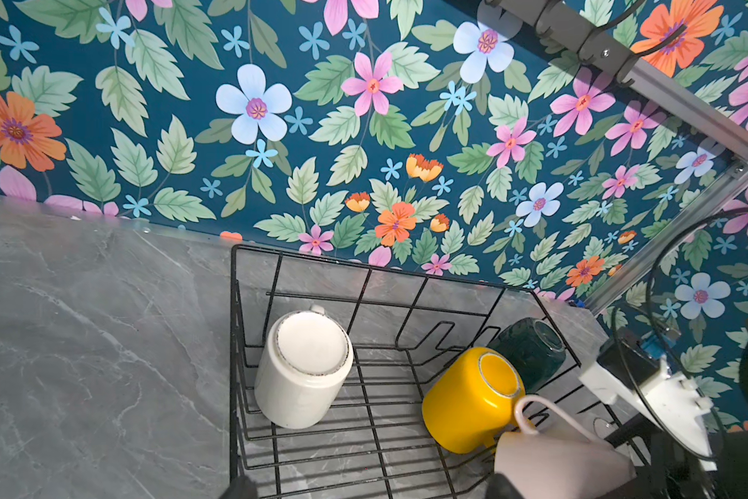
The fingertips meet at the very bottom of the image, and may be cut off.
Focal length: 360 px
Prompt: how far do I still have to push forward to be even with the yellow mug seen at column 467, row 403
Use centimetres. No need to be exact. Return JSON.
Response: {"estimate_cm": 22}

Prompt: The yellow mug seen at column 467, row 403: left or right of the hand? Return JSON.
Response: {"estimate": "right"}

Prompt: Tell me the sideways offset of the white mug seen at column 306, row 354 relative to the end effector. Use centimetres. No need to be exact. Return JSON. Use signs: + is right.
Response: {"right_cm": -6}

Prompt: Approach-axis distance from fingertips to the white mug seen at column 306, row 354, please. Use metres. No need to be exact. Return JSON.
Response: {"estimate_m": 0.20}

